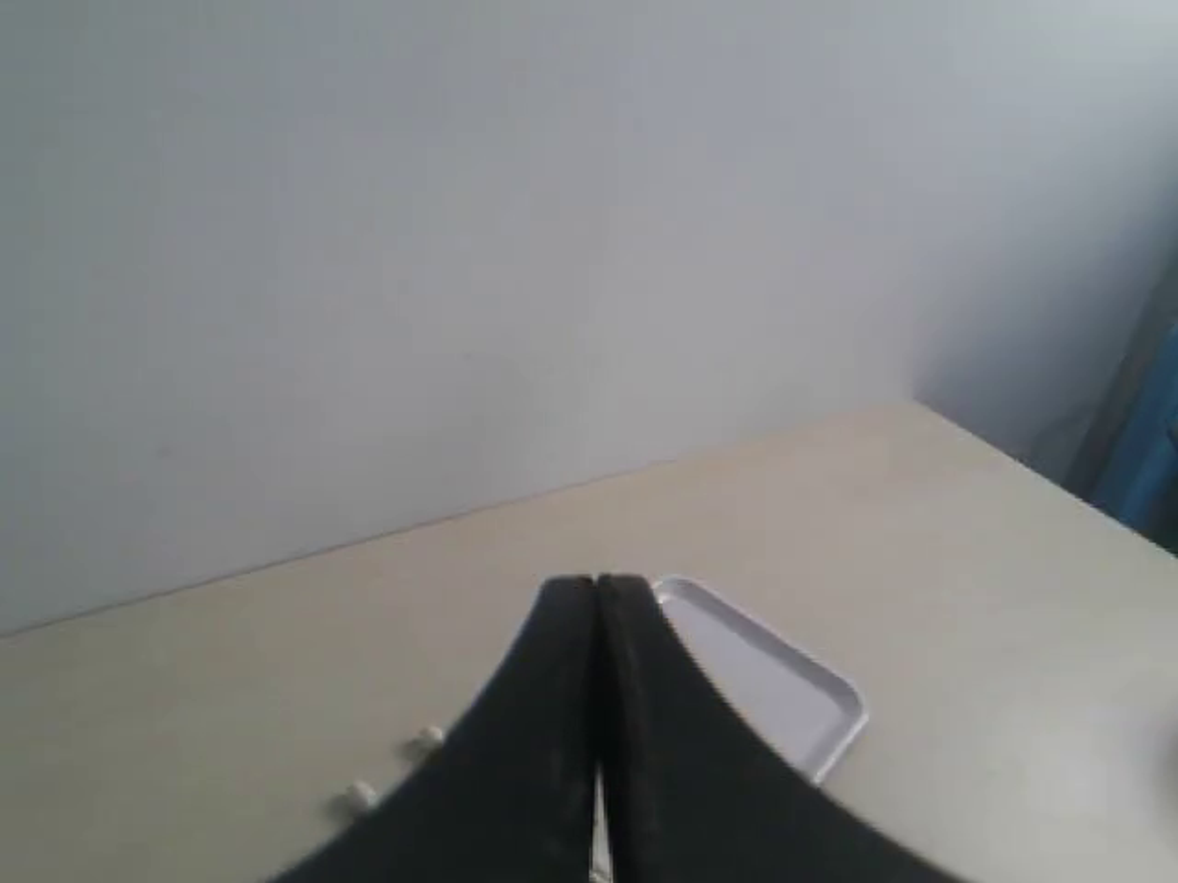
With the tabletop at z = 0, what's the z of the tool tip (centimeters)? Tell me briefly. The tool tip's height over the tabletop is 42 centimeters.
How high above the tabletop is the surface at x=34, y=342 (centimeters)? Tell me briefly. Relative to the tabletop, the height of the surface at x=34, y=342 is 22 centimeters.
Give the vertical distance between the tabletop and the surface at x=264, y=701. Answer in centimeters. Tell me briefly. The surface at x=264, y=701 is 0 centimeters above the tabletop.
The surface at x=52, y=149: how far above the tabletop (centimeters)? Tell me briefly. Measured up from the tabletop, the surface at x=52, y=149 is at 33 centimeters.
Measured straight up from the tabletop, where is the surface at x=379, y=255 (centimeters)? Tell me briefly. The surface at x=379, y=255 is 26 centimeters above the tabletop.
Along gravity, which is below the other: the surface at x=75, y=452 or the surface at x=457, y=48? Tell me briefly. Of the surface at x=75, y=452 and the surface at x=457, y=48, the surface at x=75, y=452 is lower.
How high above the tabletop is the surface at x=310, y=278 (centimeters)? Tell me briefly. The surface at x=310, y=278 is 24 centimeters above the tabletop.
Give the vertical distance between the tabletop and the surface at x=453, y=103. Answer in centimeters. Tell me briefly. Relative to the tabletop, the height of the surface at x=453, y=103 is 36 centimeters.
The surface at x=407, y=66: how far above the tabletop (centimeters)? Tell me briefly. The surface at x=407, y=66 is 39 centimeters above the tabletop.
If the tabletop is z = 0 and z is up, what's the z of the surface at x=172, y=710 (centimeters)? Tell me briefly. Measured up from the tabletop, the surface at x=172, y=710 is at 0 centimeters.
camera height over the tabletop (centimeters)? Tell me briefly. The camera is 51 centimeters above the tabletop.
